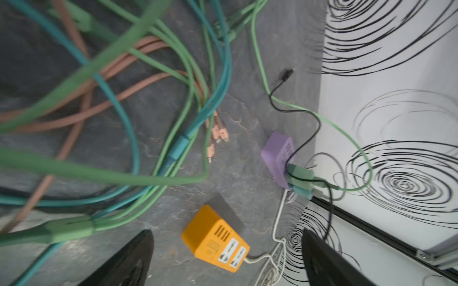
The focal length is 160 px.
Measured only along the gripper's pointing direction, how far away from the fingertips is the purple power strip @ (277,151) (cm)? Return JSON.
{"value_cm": 16.9}
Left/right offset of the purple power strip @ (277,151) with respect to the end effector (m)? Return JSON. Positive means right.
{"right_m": 0.085}
